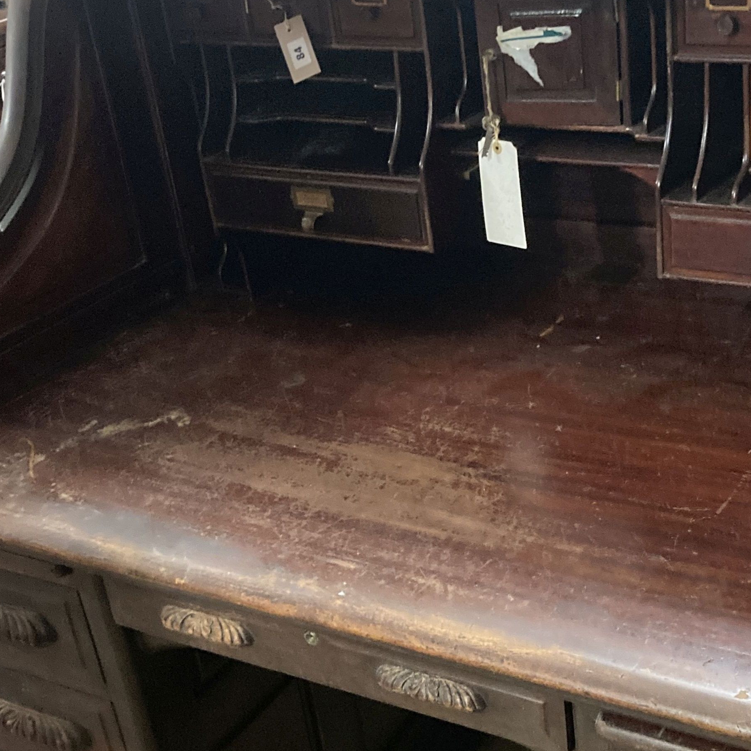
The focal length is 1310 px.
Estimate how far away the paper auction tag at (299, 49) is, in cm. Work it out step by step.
Endpoints: (286, 17), (308, 78)
Physical span ≈ 7.9 cm
Apparent span = sqrt((308 - 286)^2 + (78 - 17)^2) = 65 px
Depth = focal length * physical span / apparent span = 1310 * 7.9 / 65 = 159.2 cm
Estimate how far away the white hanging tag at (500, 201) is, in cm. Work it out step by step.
Endpoints: (497, 140), (509, 246)
Physical span ≈ 12.8 cm
Apparent span = sqrt((509 - 497)^2 + (246 - 140)^2) = 107 px
Depth = focal length * physical span / apparent span = 1310 * 12.8 / 107 = 156.7 cm
